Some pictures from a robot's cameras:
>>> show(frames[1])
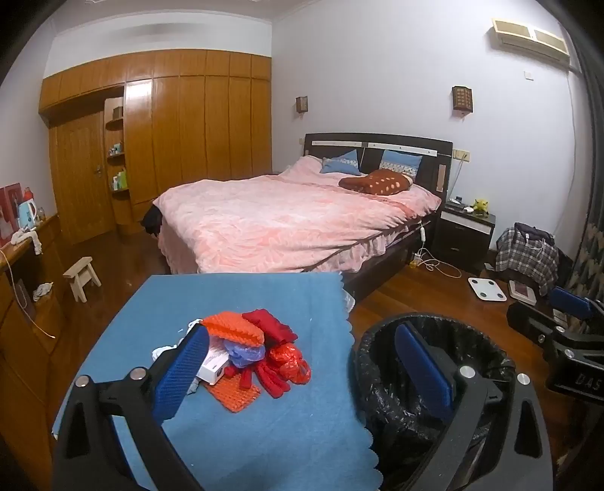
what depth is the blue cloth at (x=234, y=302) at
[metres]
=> 0.54
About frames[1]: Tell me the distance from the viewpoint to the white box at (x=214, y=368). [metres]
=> 0.30
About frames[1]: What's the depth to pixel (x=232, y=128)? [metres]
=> 2.92
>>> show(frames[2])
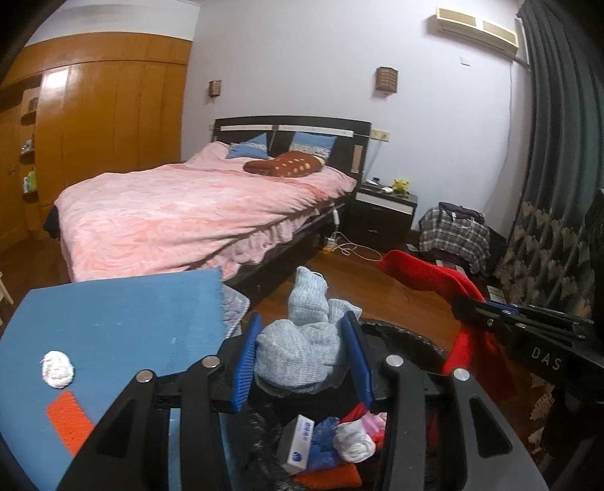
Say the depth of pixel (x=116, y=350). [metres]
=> 0.25
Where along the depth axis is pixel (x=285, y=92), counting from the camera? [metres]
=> 1.95
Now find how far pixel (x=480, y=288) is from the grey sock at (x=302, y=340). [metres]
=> 1.91
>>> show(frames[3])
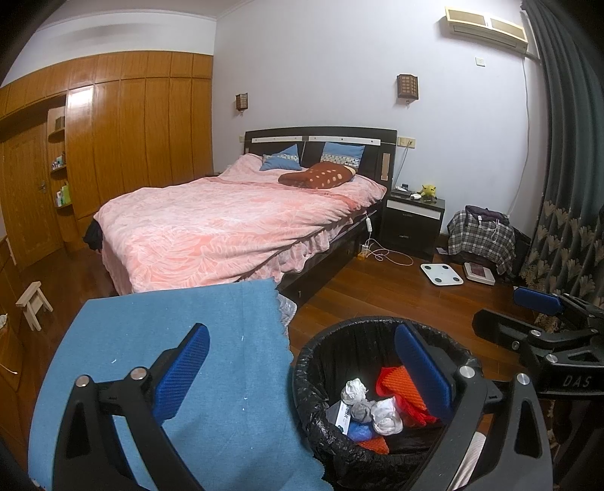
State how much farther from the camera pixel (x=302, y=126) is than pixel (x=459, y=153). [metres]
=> 0.75
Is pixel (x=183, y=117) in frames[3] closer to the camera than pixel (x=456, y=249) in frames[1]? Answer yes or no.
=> No.
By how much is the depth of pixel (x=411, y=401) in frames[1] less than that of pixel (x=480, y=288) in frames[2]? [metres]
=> 0.98
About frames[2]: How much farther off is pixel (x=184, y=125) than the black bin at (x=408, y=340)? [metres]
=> 2.38
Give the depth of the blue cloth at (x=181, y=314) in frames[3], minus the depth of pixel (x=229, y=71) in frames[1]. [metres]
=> -1.98
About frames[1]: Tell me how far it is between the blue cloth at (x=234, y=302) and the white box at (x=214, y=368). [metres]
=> 0.25
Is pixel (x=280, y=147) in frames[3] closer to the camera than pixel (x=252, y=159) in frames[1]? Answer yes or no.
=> Yes.
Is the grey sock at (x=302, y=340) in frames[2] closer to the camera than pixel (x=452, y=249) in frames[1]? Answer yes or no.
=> Yes.
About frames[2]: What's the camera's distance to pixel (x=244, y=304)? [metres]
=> 0.57
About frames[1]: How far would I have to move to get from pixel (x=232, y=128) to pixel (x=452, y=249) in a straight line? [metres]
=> 3.18
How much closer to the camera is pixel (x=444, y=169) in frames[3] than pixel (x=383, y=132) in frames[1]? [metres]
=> 0.44
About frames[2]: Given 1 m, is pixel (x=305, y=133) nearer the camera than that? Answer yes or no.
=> No.
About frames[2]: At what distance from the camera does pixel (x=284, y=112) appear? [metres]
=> 2.05
